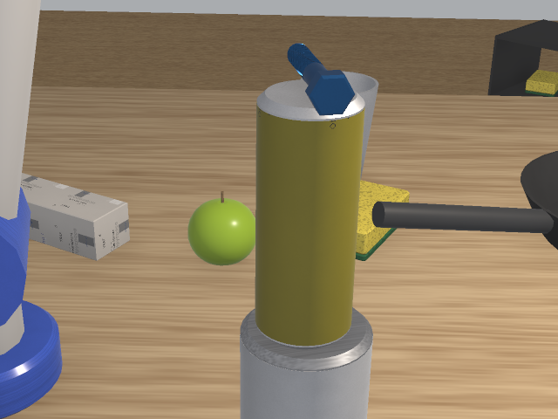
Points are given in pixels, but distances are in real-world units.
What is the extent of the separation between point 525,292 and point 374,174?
0.271 m

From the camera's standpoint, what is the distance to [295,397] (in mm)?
461

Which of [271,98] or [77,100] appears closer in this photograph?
[271,98]

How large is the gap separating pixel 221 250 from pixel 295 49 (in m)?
0.322

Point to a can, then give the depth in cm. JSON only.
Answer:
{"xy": [305, 216], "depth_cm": 42.5}

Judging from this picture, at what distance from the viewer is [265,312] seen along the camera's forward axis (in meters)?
0.460

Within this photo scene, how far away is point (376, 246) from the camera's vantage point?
0.796 meters

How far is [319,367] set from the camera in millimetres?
454

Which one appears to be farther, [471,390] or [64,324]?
[64,324]

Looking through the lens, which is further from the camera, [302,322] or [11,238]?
[11,238]

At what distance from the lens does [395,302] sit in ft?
2.355

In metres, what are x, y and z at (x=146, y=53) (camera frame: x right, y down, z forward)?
(-0.685, -0.802, 4.499)

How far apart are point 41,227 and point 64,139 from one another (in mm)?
271

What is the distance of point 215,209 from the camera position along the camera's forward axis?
74.5 cm

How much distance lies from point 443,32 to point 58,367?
4.672m

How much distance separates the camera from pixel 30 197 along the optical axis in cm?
79.6

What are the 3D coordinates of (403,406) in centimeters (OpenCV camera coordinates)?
(8.5, 13.4, 59.6)

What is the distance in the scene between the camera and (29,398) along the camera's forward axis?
0.581 meters
